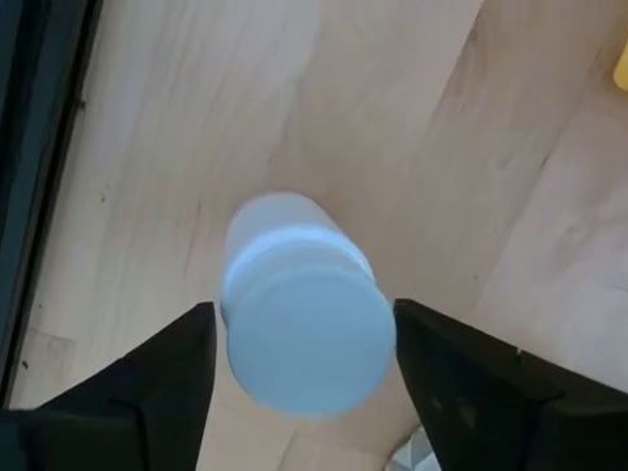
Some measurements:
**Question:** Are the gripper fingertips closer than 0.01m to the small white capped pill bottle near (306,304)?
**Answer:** no

